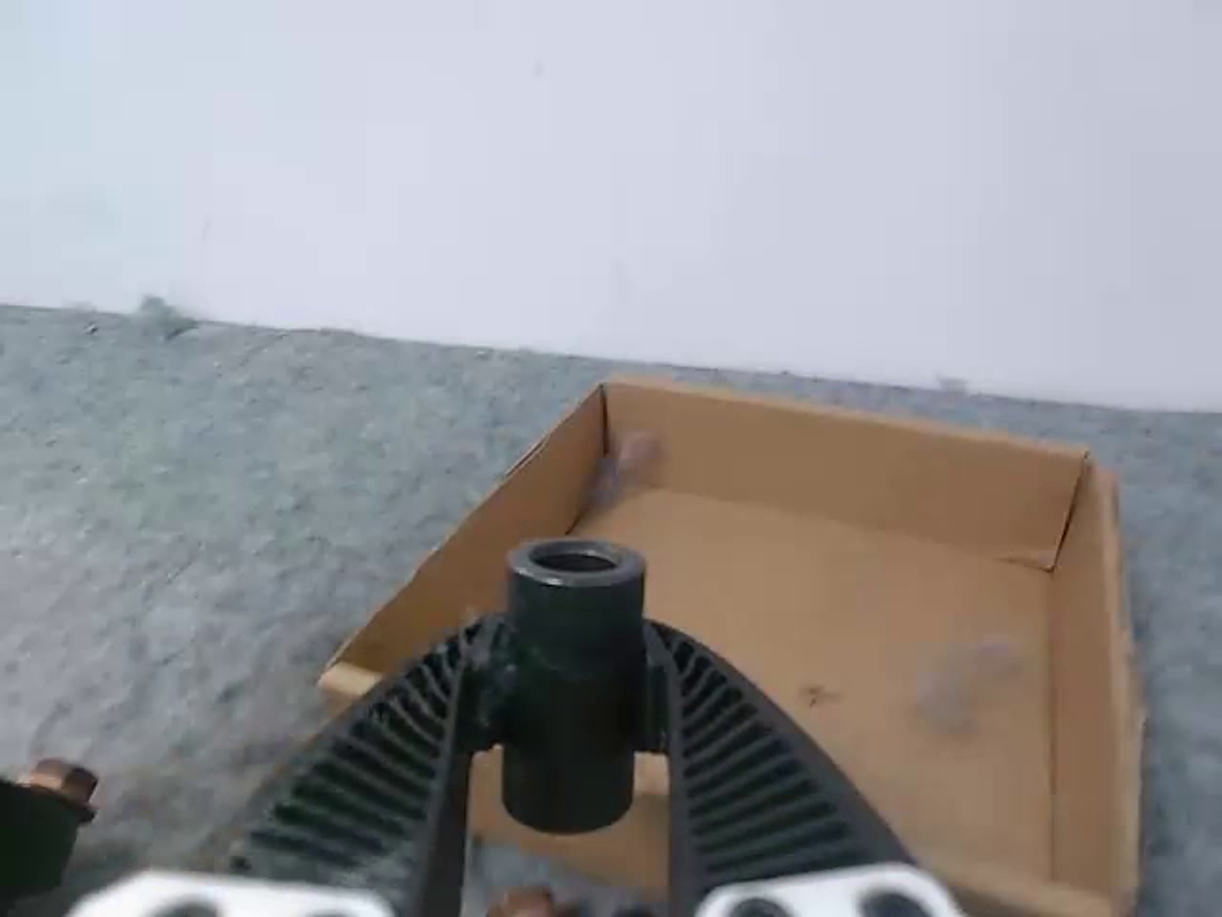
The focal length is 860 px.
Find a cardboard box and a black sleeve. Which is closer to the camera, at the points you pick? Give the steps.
Cardboard box: pixel (841, 449), depth ≈ 28.2 cm
Black sleeve: pixel (573, 671), depth ≈ 10.8 cm
Compare the depths: 10.8 < 28.2
Closer to the camera: black sleeve
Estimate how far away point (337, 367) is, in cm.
42.0
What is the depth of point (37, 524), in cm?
32.0
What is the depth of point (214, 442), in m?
0.364
